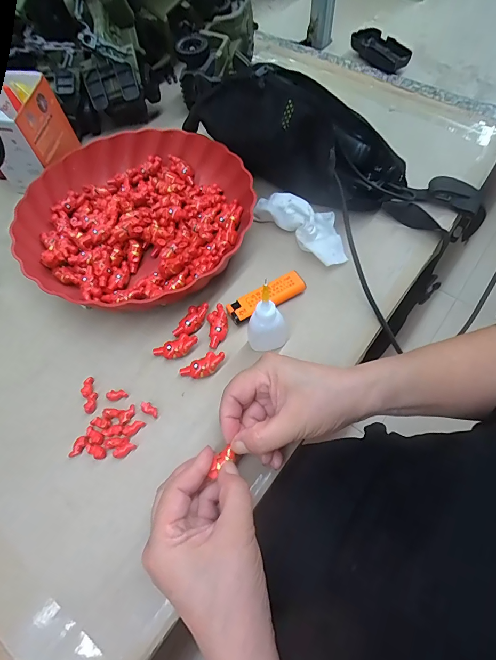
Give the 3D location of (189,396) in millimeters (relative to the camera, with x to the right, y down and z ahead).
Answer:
(-51, 58, 308)

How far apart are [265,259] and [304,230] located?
0.052 m

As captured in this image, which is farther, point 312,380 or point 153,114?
point 153,114

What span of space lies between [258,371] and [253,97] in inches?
11.21

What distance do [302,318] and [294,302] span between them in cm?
2.0

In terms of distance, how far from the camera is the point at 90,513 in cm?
26.7

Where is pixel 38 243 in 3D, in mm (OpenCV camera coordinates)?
(-225, -93, 376)

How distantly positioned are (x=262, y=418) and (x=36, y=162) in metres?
0.385

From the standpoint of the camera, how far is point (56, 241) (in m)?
0.377

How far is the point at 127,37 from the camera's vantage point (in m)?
0.485

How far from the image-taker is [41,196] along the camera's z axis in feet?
1.290

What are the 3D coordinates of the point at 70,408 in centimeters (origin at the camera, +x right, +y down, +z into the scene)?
(-15.7, 6.9, 30.8)

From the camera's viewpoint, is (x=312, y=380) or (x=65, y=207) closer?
(x=312, y=380)

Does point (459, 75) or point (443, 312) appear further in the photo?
point (443, 312)

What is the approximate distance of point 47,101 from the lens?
15.78 inches

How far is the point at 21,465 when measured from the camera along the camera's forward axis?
28.4cm

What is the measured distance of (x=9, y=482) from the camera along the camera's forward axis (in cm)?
27.8

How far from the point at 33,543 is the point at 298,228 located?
37.0cm

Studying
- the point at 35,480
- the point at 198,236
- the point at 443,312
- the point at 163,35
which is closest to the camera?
the point at 35,480

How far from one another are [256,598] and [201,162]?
0.426 meters

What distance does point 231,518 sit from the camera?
220mm

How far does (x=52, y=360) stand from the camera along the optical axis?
0.333 m

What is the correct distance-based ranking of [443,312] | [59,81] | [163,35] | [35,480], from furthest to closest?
[443,312], [163,35], [59,81], [35,480]
